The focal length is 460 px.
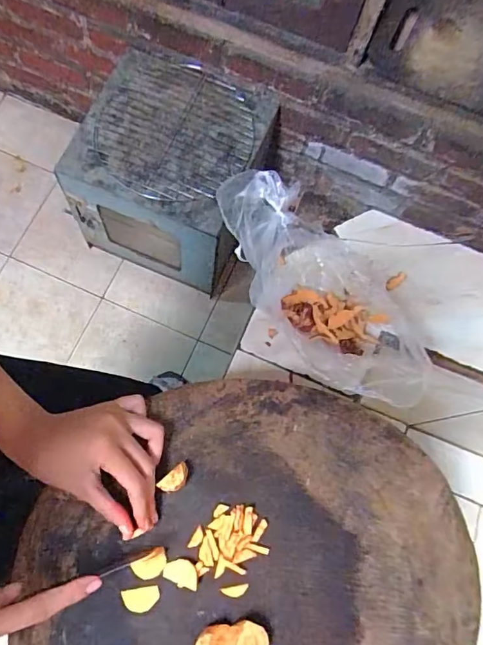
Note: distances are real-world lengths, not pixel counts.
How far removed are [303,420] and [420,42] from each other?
879mm

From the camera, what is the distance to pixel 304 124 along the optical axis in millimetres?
1161

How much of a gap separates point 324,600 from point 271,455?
119 millimetres

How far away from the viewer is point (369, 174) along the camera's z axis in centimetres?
125.3

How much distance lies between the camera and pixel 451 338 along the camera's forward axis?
508 millimetres

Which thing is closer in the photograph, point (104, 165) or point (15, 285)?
point (104, 165)

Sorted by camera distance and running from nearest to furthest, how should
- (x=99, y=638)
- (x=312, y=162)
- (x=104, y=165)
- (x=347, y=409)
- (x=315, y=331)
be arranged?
(x=99, y=638) → (x=347, y=409) → (x=315, y=331) → (x=104, y=165) → (x=312, y=162)

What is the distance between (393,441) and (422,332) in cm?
14.4

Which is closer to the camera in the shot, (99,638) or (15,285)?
(99,638)

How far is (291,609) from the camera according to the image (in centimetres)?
36.2

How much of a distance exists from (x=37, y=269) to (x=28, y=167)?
342 mm

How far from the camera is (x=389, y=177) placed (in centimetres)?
124.0

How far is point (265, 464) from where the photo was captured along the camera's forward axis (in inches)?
15.39

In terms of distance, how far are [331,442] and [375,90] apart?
0.895 meters

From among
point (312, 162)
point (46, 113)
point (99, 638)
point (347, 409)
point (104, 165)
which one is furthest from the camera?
point (46, 113)

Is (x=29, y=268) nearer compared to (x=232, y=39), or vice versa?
(x=232, y=39)

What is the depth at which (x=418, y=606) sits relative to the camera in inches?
14.81

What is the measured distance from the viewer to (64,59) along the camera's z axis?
4.050ft

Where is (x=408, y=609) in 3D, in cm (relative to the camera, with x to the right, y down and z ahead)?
(13.3, 23.0, 37.4)

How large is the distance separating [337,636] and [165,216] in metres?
0.846

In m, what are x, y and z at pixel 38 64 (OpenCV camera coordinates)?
(-0.568, -0.715, 1.290)

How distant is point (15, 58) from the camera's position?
131.2 centimetres

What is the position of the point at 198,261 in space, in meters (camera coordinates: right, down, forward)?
(-0.112, -0.148, 1.159)
